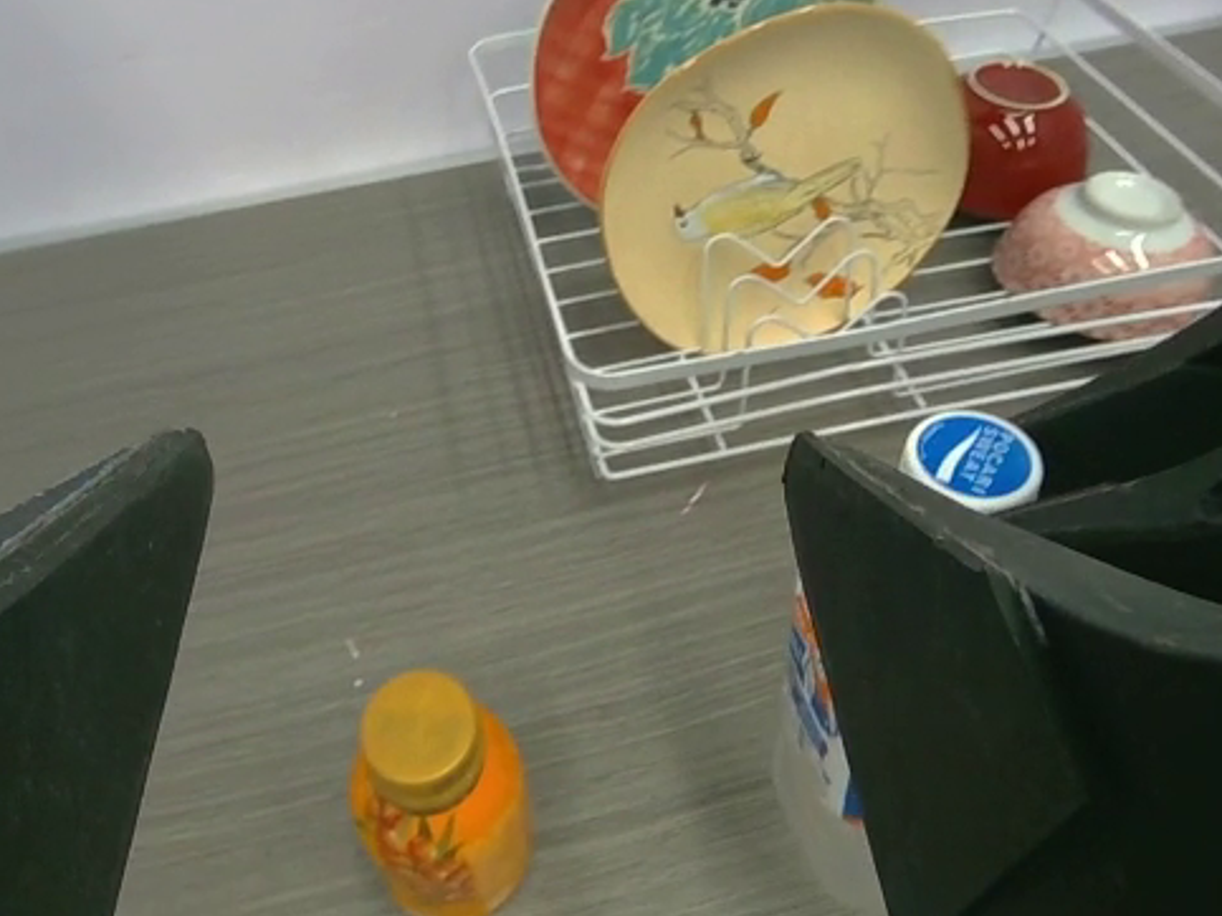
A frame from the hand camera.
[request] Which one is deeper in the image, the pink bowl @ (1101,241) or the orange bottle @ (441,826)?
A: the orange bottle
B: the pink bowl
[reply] B
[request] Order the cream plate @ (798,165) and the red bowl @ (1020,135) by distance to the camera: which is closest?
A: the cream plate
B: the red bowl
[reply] A
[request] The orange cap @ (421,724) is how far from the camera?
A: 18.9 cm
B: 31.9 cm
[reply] B
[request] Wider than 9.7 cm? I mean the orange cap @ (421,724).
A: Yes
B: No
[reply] B
